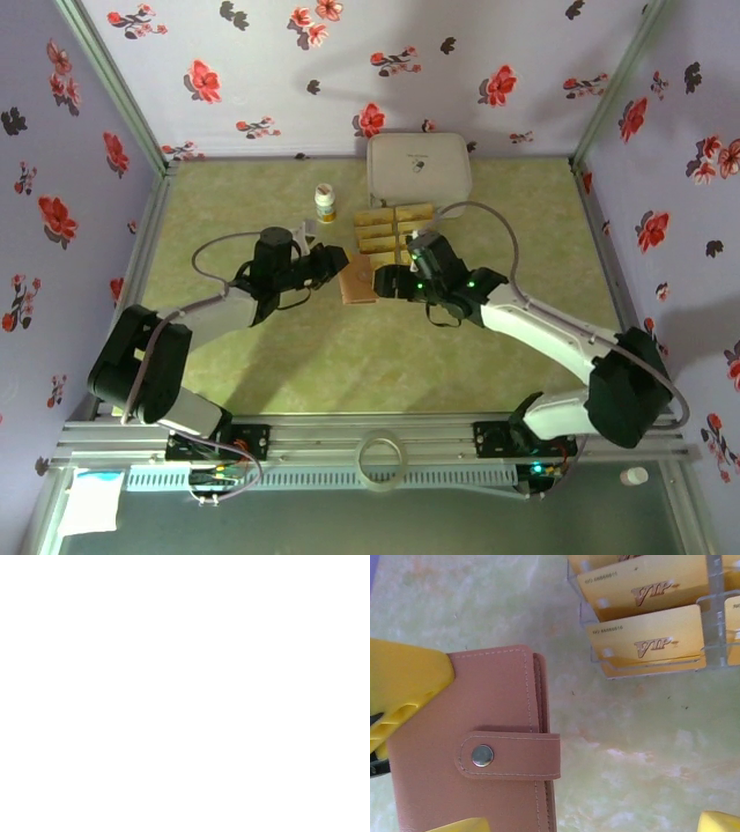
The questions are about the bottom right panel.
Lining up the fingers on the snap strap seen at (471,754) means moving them 0.055 m to the left and 0.004 m up.
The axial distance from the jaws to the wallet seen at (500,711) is 0.053 m.
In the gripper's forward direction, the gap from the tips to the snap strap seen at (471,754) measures 0.039 m.
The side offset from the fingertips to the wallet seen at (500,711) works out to 0.043 m to the left.
